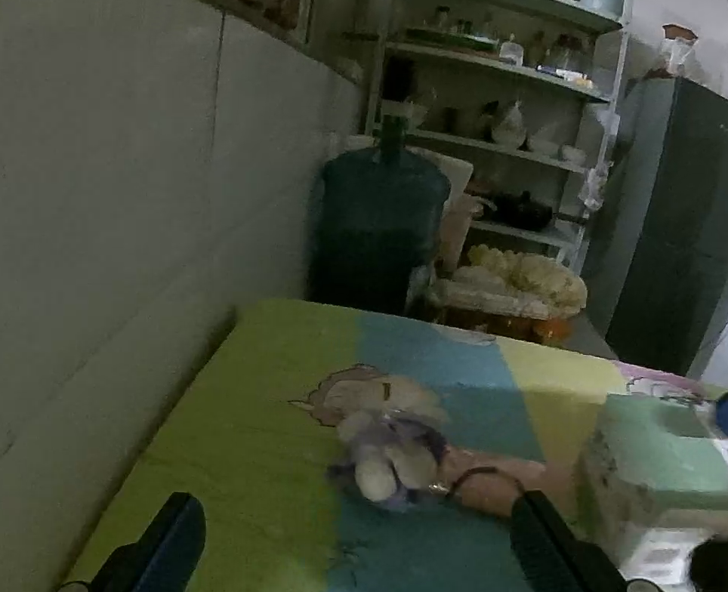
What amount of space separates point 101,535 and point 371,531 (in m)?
0.138

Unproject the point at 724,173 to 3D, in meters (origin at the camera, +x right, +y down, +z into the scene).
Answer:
(1.539, -0.610, 1.511)

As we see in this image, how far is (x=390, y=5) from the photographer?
1.819 meters

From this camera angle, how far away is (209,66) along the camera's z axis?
0.291 metres

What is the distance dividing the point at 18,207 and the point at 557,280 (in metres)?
1.274

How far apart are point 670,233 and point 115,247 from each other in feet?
6.745

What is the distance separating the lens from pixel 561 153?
1.806 metres

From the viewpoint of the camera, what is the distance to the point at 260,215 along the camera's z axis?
0.508 m

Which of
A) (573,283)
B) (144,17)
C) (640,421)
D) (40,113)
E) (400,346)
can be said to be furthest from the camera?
(573,283)

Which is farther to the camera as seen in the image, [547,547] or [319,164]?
[319,164]

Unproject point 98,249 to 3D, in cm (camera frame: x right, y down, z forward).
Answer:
(-12.7, -2.7, 19.8)

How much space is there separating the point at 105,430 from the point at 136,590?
0.176 metres

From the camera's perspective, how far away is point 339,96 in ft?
3.318

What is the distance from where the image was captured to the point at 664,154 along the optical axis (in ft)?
5.021

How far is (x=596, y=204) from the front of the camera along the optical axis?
1801 mm

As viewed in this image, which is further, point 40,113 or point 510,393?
point 510,393

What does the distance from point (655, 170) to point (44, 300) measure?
2021 millimetres

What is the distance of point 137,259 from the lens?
0.240 m

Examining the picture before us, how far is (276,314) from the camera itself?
1.357ft

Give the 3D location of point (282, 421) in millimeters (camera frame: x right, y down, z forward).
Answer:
(-52, 78, 280)

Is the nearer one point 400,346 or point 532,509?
point 532,509

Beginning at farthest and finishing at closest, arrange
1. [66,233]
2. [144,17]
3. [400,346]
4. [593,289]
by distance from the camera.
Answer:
[593,289]
[400,346]
[144,17]
[66,233]

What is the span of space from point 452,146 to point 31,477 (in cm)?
209.4
